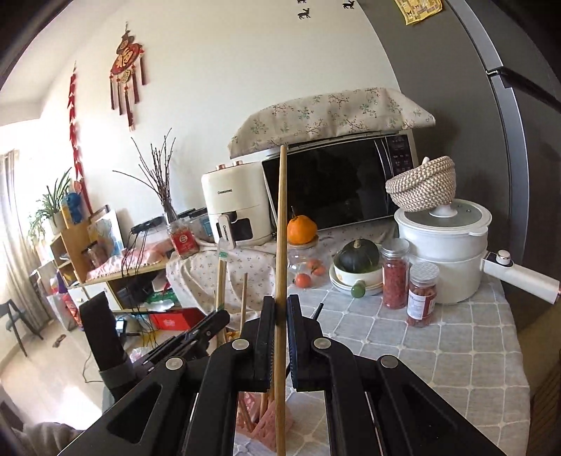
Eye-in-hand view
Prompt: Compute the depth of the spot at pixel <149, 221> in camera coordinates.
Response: The depth is 1.020m.

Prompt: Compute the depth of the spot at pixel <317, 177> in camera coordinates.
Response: The depth is 0.581m.

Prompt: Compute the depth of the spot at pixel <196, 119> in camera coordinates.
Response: The depth is 0.831m.

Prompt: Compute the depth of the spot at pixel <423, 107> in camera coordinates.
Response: The depth is 0.552m.

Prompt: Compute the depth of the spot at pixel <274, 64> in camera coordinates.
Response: The depth is 0.693m.

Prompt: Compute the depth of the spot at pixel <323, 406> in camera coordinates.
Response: The depth is 0.264m.

